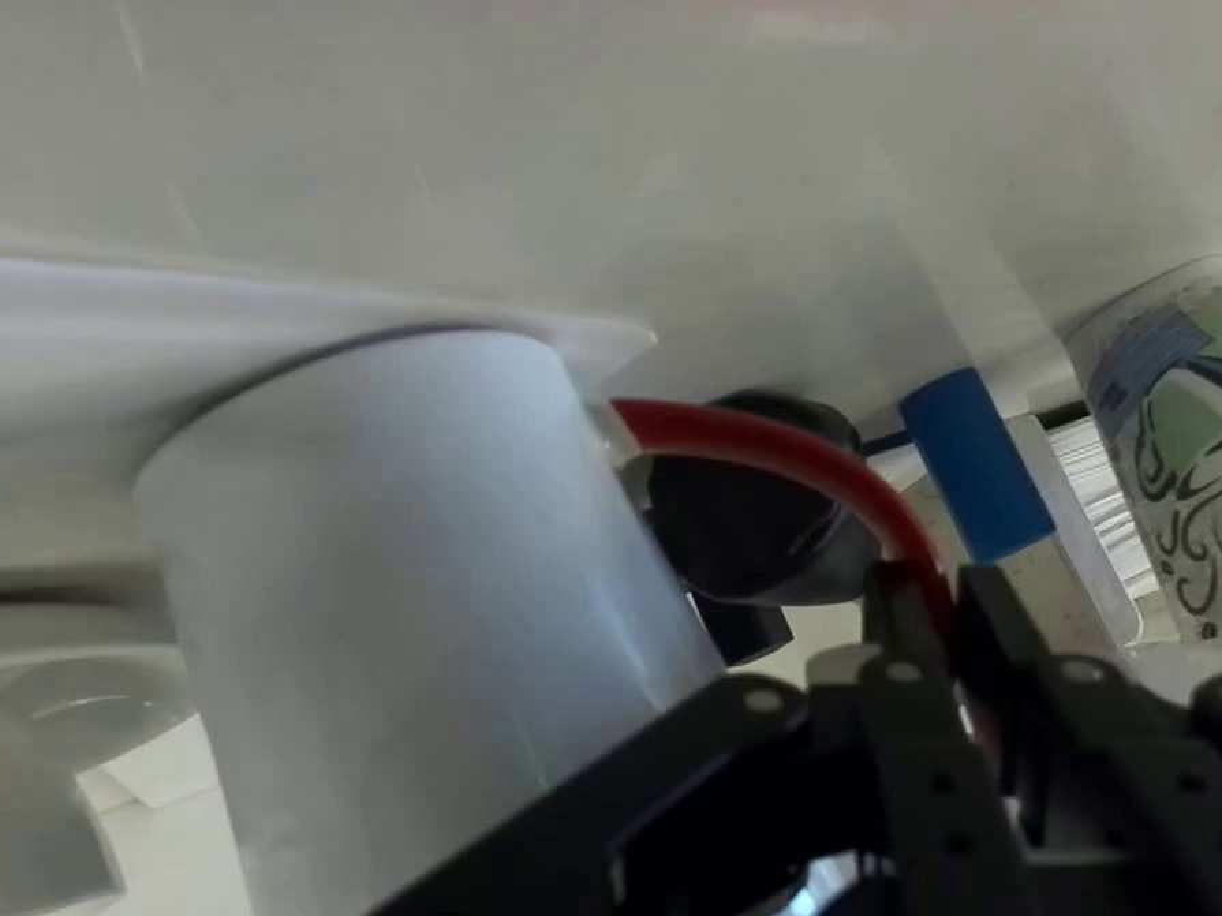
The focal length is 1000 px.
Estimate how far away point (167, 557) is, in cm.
15.5
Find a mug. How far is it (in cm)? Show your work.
Pixel: (399, 601)
Edges: (206, 731), (631, 507)
Apparent span = √((631 - 206)² + (731 - 507)²) = 480 px
Actual span ≈ 7.1 cm
Depth = focal length · actual span / apparent span = 1000 · 7.1 / 480 = 14.8 cm
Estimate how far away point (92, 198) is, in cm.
10.6
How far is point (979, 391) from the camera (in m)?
0.33
